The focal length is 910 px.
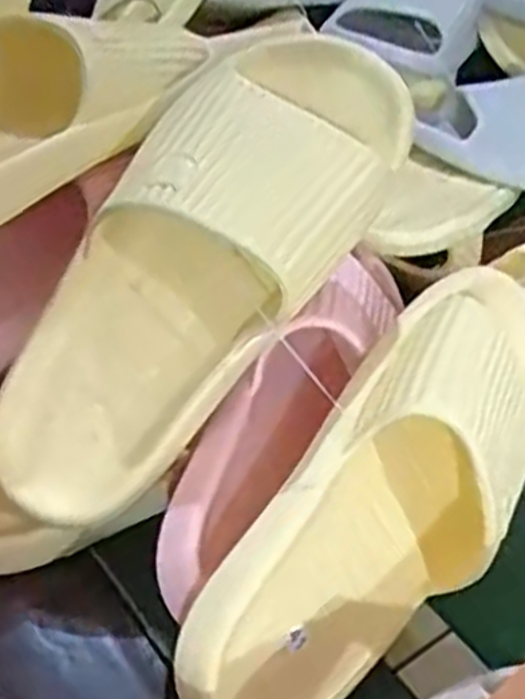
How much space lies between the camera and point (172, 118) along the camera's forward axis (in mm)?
436

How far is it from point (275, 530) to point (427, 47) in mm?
485

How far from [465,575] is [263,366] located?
14.0 centimetres

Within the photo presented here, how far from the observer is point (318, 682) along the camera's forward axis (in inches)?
15.21

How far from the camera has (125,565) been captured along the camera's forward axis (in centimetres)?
47.3

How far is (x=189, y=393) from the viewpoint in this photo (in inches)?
16.49

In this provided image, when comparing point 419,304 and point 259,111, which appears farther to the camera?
point 419,304

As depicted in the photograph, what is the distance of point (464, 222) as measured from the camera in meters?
0.527

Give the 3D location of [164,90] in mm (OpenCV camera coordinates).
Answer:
(-49, -128, 453)

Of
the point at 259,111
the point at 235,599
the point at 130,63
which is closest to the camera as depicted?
the point at 235,599

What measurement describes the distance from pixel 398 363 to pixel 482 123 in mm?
311

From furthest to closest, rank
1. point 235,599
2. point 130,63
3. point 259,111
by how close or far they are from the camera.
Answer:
1. point 130,63
2. point 259,111
3. point 235,599

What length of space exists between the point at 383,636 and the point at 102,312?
0.198 metres

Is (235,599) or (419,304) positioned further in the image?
(419,304)

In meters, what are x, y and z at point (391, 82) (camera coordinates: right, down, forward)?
(0.060, -0.125, 0.433)

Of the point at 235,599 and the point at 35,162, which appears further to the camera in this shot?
the point at 35,162

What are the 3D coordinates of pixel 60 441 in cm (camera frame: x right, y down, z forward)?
(-9.6, 4.4, 42.8)

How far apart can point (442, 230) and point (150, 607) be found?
263mm

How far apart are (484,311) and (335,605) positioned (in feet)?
0.518

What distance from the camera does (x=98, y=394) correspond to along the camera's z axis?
435 millimetres

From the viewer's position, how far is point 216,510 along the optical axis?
1.326ft

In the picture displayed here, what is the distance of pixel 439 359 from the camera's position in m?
0.408

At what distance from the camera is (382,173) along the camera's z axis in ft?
1.374
